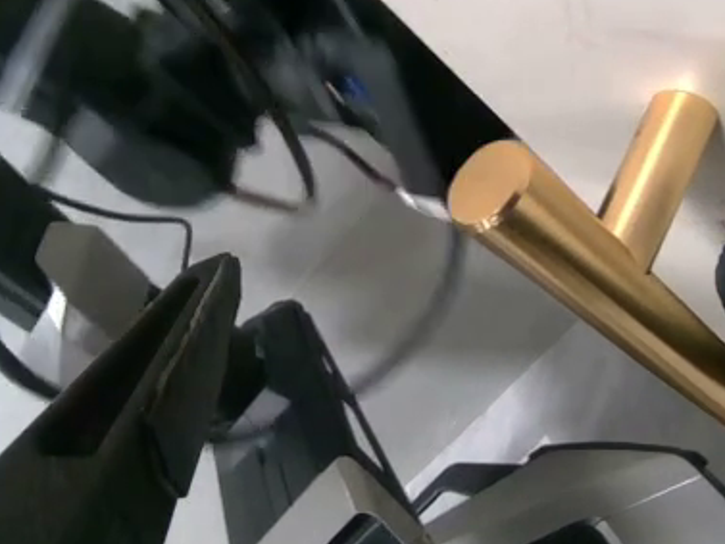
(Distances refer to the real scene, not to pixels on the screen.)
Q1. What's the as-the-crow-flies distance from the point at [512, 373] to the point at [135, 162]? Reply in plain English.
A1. About 76.6 centimeters.

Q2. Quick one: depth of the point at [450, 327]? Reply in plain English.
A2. It's roughly 86.5 centimeters from the lens.

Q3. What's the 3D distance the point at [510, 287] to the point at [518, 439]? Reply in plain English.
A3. I'd say 25.9 centimeters.

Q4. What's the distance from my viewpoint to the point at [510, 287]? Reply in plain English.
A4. Roughly 84.6 centimeters.

